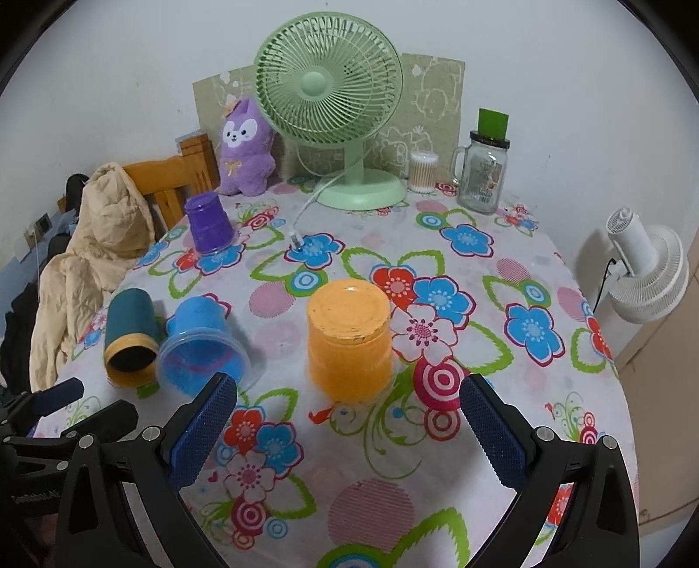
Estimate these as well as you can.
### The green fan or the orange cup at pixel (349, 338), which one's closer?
the orange cup

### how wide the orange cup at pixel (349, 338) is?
approximately 5.5 cm

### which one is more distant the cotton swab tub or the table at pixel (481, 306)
the cotton swab tub

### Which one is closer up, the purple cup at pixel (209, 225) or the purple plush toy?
the purple cup

